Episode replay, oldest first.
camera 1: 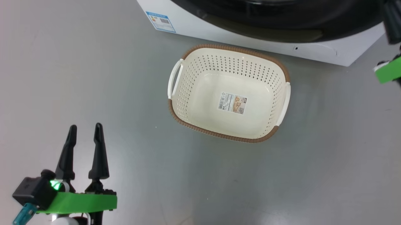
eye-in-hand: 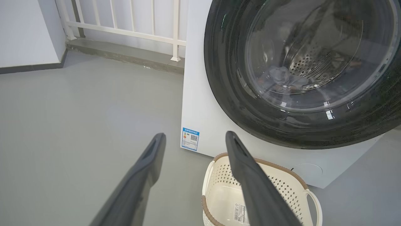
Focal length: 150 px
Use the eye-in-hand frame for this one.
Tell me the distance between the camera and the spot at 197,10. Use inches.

12.9

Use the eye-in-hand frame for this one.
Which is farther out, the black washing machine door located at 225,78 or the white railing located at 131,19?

white railing

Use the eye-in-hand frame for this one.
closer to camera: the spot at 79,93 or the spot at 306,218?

spot at 306,218

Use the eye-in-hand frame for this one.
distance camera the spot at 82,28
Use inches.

47.0

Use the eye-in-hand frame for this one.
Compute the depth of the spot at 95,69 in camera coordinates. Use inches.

41.0

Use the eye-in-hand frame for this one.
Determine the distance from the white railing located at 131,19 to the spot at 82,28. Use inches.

20.9

